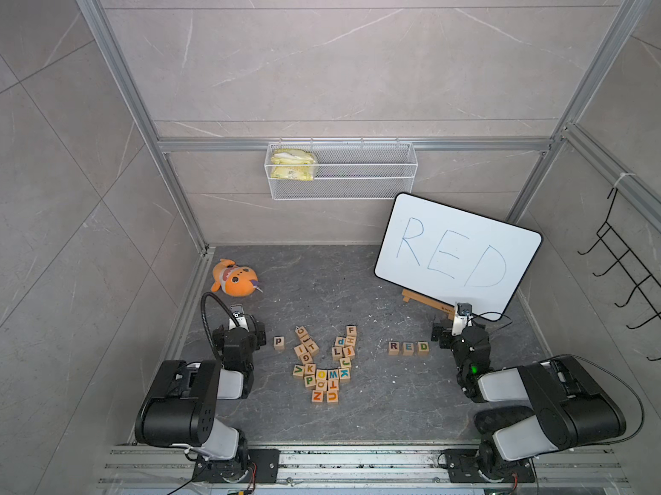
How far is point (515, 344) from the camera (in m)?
0.965
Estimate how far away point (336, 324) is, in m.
1.008
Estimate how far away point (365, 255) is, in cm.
120.2
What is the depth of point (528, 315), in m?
1.090
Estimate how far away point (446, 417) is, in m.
0.830
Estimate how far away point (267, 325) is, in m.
1.014
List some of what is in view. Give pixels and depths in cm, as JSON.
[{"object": "black oval pad", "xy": [490, 421], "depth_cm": 78.7}, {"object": "orange plush toy", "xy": [233, 279], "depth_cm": 101.4}, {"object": "wooden block green P", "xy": [310, 381], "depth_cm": 86.2}, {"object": "wooden easel stand", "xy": [407, 295], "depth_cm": 103.5}, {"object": "whiteboard with RED written", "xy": [449, 254], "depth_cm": 94.6}, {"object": "white wire mesh basket", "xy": [290, 177], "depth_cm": 88.1}]
